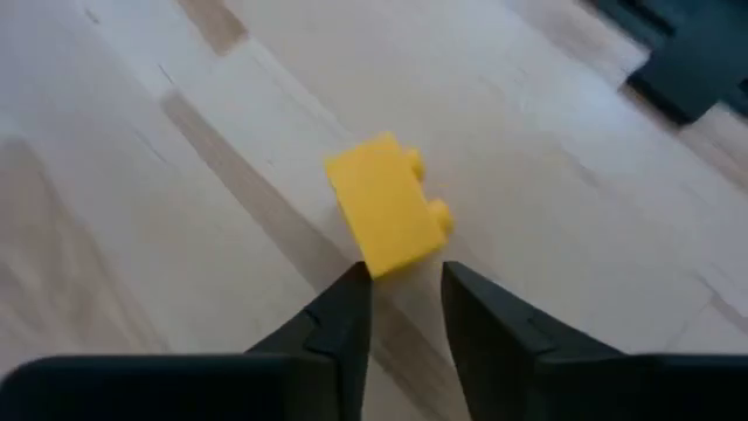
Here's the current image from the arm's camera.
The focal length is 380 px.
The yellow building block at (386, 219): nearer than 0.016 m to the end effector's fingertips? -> no
